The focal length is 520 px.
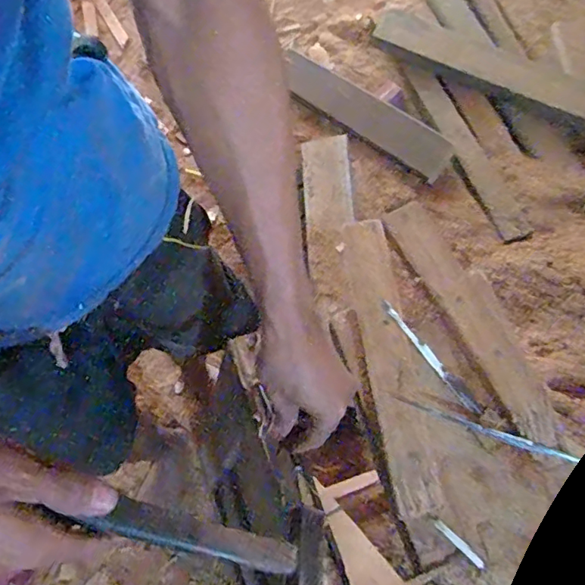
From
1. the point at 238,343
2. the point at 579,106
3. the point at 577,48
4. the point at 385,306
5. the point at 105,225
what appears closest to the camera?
the point at 105,225

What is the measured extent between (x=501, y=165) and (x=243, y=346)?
3.684 ft

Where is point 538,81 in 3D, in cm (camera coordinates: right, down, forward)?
(66.4, -57.1, 139.4)

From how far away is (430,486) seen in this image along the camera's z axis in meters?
0.394

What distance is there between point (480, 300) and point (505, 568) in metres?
0.208

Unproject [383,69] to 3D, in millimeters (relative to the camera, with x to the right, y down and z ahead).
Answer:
(268, -659, 1519)

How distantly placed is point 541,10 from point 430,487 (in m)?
1.730

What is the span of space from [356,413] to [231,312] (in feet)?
0.541

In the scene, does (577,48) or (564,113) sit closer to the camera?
(564,113)

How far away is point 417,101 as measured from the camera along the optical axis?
1449 mm

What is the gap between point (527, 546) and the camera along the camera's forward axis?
39.8 centimetres

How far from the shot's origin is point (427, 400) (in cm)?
42.0

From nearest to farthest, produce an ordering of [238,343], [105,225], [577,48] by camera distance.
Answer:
[105,225] → [238,343] → [577,48]

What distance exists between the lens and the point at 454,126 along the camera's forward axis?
1415mm

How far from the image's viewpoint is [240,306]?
51.7 centimetres

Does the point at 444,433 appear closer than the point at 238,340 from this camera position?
Yes

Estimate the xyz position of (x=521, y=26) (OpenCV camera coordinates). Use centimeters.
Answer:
(70.3, -81.9, 158.5)

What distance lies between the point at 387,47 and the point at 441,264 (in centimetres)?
128.7

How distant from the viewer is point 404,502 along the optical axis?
391 millimetres

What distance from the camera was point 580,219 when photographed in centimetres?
123.4

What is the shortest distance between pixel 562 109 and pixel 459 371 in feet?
3.958

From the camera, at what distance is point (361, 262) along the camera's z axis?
0.456 m

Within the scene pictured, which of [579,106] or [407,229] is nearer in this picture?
[407,229]
